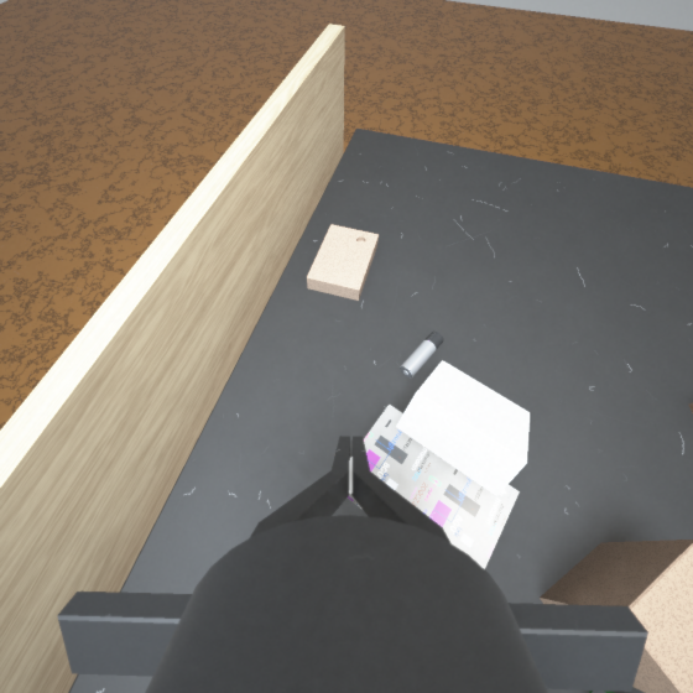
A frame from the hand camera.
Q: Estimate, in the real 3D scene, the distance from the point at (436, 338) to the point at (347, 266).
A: Approx. 0.12 meters.
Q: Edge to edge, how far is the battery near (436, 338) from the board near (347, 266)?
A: Approx. 0.08 meters.
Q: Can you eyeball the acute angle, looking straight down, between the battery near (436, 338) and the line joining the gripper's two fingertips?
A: Approx. 50°.
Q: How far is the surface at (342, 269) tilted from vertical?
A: Approx. 90°.
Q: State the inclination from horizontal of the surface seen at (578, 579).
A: Approx. 90°.
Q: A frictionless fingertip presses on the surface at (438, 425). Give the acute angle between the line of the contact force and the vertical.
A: Approx. 54°.
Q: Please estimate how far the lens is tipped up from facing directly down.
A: Approx. 30°.
